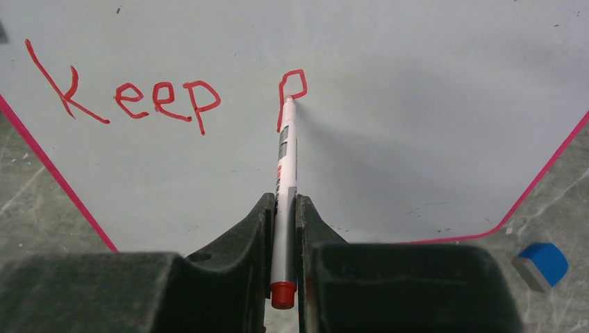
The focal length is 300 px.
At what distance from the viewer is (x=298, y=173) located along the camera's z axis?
250 mm

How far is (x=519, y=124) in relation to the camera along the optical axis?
0.790 ft

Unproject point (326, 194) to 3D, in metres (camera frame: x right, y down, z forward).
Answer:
(0.024, 0.027, 0.273)

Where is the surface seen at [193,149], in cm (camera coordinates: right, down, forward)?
(-7.9, -1.1, 22.1)

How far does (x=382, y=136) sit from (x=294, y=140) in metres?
0.094

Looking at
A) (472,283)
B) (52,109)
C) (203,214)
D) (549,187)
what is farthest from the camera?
(549,187)

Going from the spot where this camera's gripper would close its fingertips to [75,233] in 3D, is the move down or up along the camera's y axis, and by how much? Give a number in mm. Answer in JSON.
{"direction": "down", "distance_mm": 60}

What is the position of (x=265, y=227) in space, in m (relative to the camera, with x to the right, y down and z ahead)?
(-0.012, 0.022, 0.106)

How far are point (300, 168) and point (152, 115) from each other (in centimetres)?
11.5

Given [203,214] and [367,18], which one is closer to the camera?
[367,18]

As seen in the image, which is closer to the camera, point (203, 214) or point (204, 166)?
point (204, 166)

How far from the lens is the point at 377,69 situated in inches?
7.58

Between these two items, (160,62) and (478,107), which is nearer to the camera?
(160,62)

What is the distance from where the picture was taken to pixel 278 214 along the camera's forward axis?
12.9 cm

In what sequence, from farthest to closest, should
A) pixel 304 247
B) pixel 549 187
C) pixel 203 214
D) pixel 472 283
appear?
pixel 549 187 > pixel 203 214 > pixel 304 247 > pixel 472 283

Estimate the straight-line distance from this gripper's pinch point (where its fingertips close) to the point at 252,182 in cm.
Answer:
10.9

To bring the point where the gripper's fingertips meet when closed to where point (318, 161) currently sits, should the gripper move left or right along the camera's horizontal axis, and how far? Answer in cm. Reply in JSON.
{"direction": "right", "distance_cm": 2.0}

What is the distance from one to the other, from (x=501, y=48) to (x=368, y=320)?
0.728ft

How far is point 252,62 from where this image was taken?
18.0cm

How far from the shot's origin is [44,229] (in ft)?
1.115

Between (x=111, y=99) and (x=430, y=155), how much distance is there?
0.785 ft

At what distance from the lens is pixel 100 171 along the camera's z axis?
0.226 metres

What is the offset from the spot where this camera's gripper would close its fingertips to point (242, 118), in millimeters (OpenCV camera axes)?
(-34, -50, 59)

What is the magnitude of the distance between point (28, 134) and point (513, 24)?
318 millimetres

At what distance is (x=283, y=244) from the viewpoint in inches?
4.59

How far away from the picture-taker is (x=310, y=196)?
0.894 feet

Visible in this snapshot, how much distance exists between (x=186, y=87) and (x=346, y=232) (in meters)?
0.214
